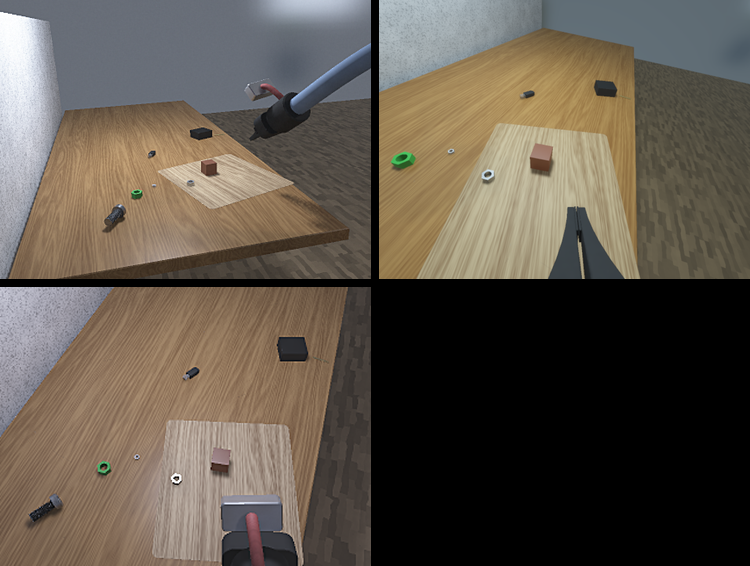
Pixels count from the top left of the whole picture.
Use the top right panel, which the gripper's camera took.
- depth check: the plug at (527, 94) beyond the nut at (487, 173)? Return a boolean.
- true
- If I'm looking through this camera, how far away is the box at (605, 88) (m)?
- The depth is 0.525m.
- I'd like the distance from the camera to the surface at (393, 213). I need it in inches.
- Roughly 9.0in from the viewpoint.
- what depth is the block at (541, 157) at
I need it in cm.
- About 28.5cm.
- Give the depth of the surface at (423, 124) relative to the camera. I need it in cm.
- The depth is 35.6cm.
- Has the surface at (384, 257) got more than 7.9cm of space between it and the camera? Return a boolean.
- true
